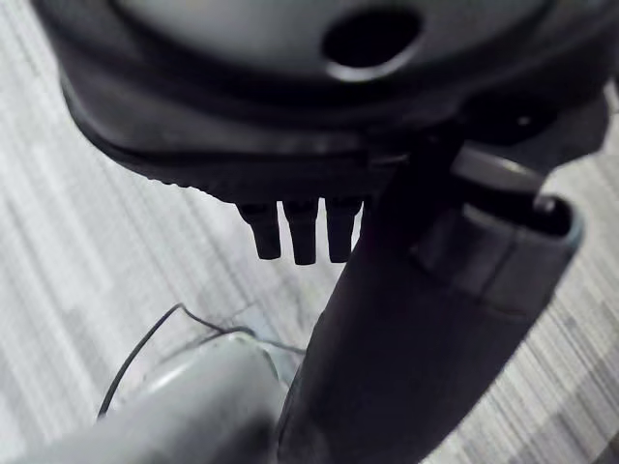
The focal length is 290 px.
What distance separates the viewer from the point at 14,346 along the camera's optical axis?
52.8cm

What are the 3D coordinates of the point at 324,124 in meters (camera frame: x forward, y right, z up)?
(0.072, 0.000, 0.029)

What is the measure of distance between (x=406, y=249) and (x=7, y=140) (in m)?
0.906

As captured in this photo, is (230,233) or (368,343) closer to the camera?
(368,343)

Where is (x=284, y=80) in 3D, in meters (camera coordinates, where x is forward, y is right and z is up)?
(0.066, -0.009, 0.037)

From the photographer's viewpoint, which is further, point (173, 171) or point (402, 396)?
point (173, 171)

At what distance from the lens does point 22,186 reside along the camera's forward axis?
591mm

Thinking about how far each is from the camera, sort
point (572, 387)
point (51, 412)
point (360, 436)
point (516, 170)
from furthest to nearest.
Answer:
point (572, 387)
point (51, 412)
point (360, 436)
point (516, 170)

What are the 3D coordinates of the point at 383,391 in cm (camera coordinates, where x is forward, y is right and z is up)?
(7.0, 1.4, -3.5)

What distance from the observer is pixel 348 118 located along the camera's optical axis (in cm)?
7.0

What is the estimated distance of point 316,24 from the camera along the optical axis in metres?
0.061

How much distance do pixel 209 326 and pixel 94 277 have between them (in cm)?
24.0

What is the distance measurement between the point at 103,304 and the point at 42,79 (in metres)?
0.523

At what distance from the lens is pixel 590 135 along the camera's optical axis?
0.274ft

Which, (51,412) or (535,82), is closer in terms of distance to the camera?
(535,82)

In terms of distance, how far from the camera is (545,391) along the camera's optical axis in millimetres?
664

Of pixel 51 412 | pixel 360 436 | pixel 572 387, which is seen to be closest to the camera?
pixel 360 436

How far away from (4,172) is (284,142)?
32.92 inches

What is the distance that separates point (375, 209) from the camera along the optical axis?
62mm

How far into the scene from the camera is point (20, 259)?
0.559 meters

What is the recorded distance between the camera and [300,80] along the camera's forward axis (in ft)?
0.216

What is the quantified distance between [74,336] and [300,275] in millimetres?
436
